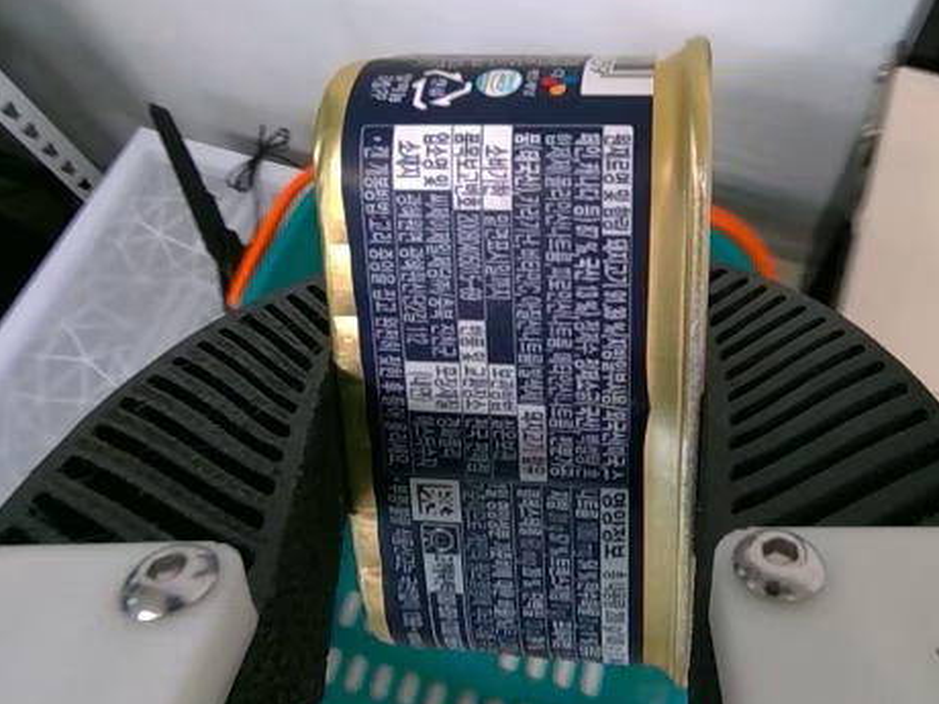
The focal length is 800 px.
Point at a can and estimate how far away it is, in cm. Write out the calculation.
Position in the image: (513, 205)
Endpoints: (335, 362), (703, 362)
Apparent span = 703 − 335 = 368 px
True span ≈ 4.7 cm
Distance from the camera = focal length × true span / apparent span = 800 × 4.7 / 368 = 10.2 cm
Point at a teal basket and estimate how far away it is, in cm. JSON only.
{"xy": [401, 700], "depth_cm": 44.3}
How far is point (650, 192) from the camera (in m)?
0.09
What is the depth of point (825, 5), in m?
0.48
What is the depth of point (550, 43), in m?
0.57
